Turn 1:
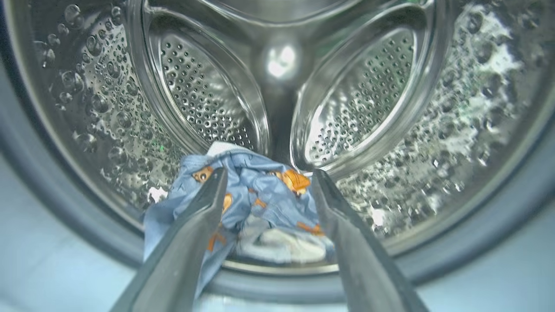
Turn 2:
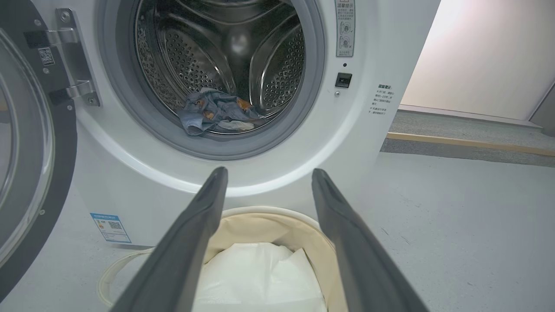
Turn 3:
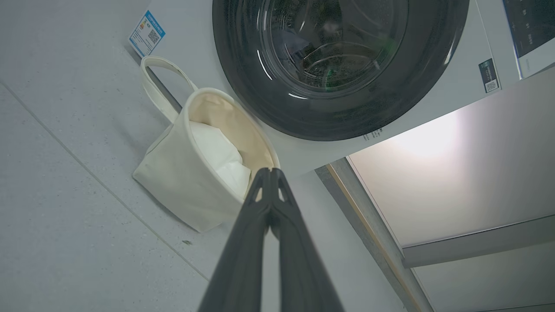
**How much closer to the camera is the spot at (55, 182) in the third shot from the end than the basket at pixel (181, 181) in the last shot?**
0.281 m

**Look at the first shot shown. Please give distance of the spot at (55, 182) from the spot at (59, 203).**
0.017 m

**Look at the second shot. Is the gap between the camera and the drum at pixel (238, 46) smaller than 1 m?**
yes

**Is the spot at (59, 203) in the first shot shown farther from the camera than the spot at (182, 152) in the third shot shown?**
no

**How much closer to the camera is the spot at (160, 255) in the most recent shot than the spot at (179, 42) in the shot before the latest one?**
0.154 m

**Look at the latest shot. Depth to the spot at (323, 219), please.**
1.266 m

